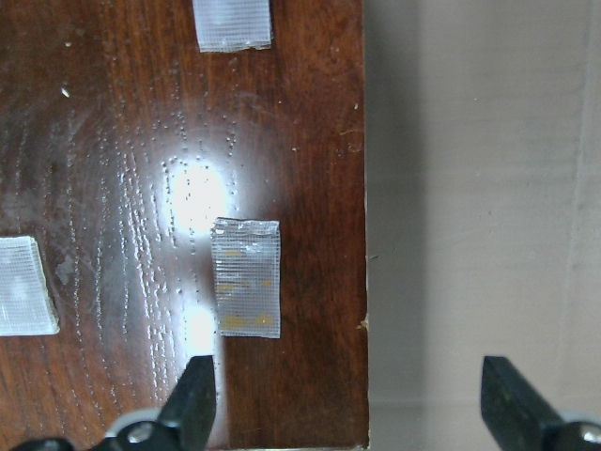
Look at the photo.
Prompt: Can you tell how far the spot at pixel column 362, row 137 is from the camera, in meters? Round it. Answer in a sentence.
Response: Measured from the camera, the spot at pixel column 362, row 137 is 0.19 m away.

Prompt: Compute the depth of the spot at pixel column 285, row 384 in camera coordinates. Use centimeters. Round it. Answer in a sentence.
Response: From the viewpoint of this photo, the spot at pixel column 285, row 384 is 23 cm away.

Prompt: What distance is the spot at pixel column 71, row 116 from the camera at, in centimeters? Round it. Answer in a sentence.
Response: From where the picture was taken, the spot at pixel column 71, row 116 is about 20 cm away.

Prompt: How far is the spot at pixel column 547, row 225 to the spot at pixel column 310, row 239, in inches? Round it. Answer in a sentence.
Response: A string stretched from the spot at pixel column 547, row 225 to the spot at pixel column 310, row 239 would measure 12 in.

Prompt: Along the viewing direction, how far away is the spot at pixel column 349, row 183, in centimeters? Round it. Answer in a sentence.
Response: Looking through the camera, the spot at pixel column 349, row 183 is about 20 cm away.

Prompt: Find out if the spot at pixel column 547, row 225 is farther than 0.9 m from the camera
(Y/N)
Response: N.

